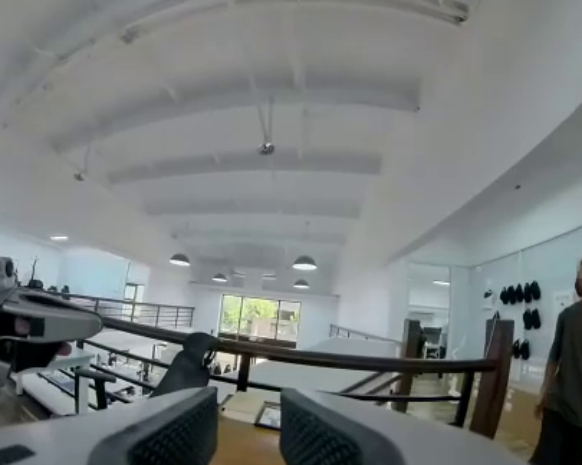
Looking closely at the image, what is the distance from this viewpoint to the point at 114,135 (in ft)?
8.701

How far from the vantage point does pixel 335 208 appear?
16.091ft

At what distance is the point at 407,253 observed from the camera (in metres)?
2.855

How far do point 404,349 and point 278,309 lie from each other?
12.758 ft

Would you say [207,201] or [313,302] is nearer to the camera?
[207,201]

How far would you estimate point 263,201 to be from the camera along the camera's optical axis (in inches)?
191.09

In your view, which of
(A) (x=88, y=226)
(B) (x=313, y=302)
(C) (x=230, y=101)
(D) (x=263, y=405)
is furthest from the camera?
(B) (x=313, y=302)

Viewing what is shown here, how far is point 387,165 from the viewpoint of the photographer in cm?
337.9

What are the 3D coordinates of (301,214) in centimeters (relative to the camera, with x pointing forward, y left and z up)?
(495.1, -22.7, 40.2)

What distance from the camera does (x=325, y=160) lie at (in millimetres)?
3707

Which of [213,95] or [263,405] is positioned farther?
[213,95]

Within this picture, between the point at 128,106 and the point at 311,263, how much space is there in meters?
4.071

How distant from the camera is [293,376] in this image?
7.305ft

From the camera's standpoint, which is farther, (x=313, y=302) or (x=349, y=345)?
(x=313, y=302)

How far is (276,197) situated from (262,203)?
0.401m

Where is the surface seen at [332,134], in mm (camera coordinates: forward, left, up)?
(3173, -620, 1433)

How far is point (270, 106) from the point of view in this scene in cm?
250.9

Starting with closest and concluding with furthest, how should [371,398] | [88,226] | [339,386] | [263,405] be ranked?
[263,405] < [371,398] < [339,386] < [88,226]

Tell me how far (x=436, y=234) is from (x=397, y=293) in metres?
1.604

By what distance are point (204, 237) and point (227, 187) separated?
2.149 meters

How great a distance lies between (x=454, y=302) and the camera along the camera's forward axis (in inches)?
134.97

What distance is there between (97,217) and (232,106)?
4168 mm

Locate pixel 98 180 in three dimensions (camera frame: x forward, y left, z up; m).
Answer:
(3.565, 3.925, 1.316)
